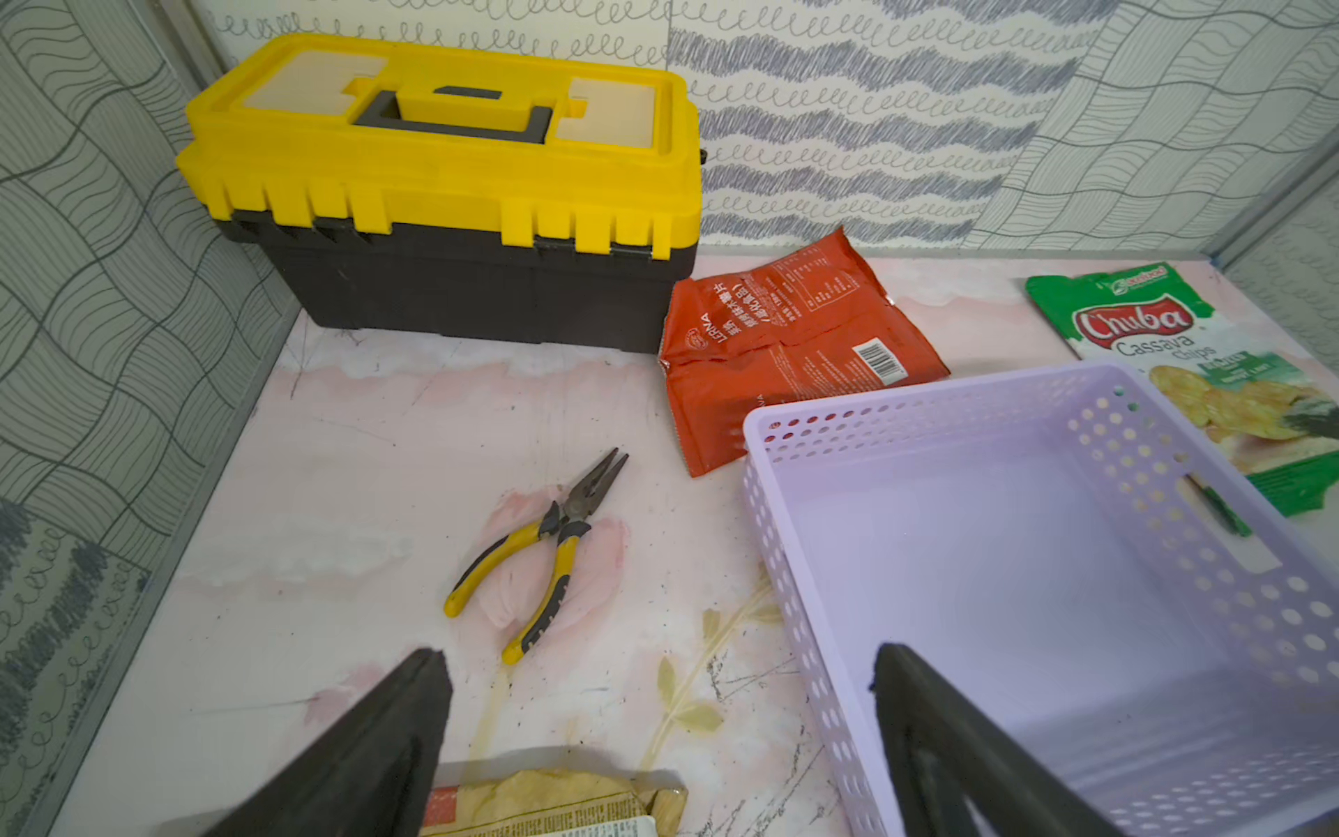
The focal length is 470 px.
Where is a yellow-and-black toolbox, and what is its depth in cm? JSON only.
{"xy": [462, 193], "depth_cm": 31.8}
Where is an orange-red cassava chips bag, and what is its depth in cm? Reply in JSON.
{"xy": [783, 333], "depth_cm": 46.4}
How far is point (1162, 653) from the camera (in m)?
0.330
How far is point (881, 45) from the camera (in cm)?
44.0
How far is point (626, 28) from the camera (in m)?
0.413
